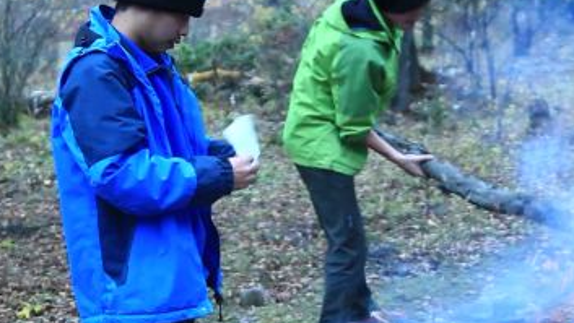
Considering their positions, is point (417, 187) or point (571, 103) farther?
point (571, 103)

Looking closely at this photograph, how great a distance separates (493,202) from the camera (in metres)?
5.78

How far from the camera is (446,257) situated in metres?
7.46

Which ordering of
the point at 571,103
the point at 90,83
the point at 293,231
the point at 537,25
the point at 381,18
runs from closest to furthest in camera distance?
the point at 90,83 → the point at 381,18 → the point at 293,231 → the point at 571,103 → the point at 537,25

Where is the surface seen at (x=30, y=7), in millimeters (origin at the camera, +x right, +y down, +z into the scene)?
(-3467, -2080, 13623)

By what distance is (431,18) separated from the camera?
1446 cm

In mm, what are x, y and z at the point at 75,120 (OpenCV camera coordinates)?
(-626, -120, 2974)

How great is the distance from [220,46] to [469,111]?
4.61 m

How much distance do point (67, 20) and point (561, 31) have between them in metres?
7.72

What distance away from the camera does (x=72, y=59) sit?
3053mm

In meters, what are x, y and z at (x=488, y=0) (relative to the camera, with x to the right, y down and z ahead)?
(2.66, -2.12, 13.33)

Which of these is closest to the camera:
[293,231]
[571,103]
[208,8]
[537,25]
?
[293,231]

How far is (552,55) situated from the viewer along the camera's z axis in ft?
52.4

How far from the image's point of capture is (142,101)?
10.2 feet

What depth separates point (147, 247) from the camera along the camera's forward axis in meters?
3.00

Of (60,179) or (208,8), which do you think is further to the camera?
(208,8)

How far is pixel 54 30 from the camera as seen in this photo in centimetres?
1379

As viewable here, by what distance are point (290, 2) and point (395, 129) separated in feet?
14.0

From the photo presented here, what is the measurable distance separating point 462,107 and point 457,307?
7.39 metres

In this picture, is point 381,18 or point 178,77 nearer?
point 178,77

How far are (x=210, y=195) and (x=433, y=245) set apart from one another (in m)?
4.96

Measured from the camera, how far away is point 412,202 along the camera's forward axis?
914 centimetres

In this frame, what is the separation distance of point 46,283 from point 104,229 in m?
4.61
